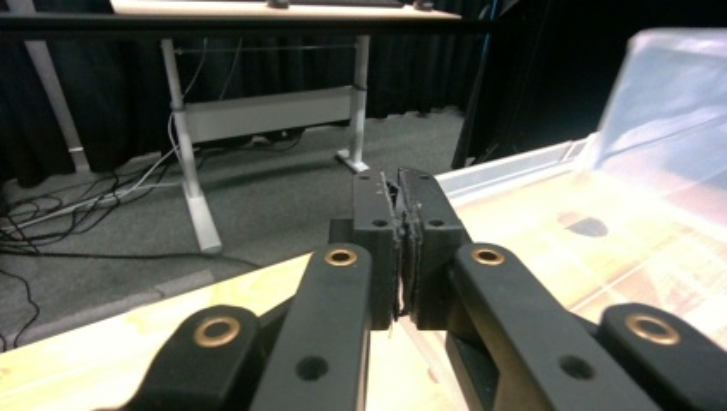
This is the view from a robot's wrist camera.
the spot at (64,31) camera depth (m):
0.64
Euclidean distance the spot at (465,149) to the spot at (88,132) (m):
1.54
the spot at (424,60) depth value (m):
2.29
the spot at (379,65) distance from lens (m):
2.16
